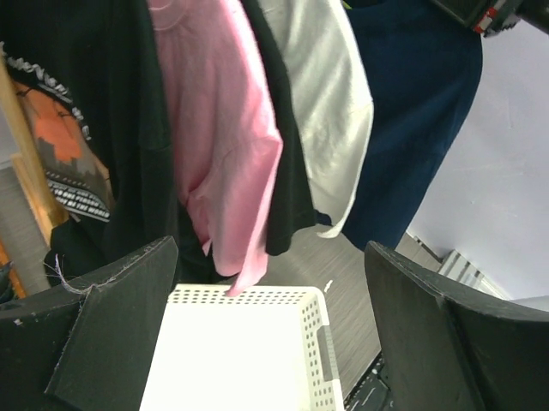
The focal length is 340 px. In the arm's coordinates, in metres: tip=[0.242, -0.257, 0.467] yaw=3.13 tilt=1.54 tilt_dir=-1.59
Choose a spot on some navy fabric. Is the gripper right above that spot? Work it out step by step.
Navy fabric: at (422, 60)
Where the gripper would land: (187, 395)
Gap right in the image ≈ 0.165 m
Gap up in the image ≈ 0.259 m
Image right, in the arm's axes = (cos(yaw), sin(yaw)) = (cos(3.13), sin(3.13)) = (-1.000, 0.012)
Image up, in the arm's axes = (-sin(yaw), cos(yaw)) = (-0.012, -1.000)
Move = gap right × image right + gap up × image up = 0.165 × (-1.000, 0.012) + 0.259 × (-0.012, -1.000) = (-0.168, -0.257) m
Goal = tip + move = (0.242, -0.257) + (-0.168, -0.257) = (0.074, -0.514) m
Length of the move = √((-0.168)² + (-0.257)²) = 0.307 m
Lined up (within 0.02 m)? 0.307 ≥ 0.02, so no
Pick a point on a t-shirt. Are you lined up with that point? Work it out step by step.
T-shirt: at (81, 59)
Where the gripper would land: (187, 395)
Gap right in the image ≈ -0.137 m
Gap up in the image ≈ 0.160 m
Image right, in the arm's axes = (cos(yaw), sin(yaw)) = (cos(3.13), sin(3.13)) = (-1.000, 0.012)
Image up, in the arm's axes = (-sin(yaw), cos(yaw)) = (-0.012, -1.000)
Move = gap right × image right + gap up × image up = -0.137 × (-1.000, 0.012) + 0.160 × (-0.012, -1.000) = (0.135, -0.162) m
Goal = tip + move = (0.242, -0.257) + (0.135, -0.162) = (0.377, -0.419) m
Length of the move = √(0.135² + (-0.162)²) = 0.211 m
Lined up (within 0.02 m)? 0.211 ≥ 0.02, so no
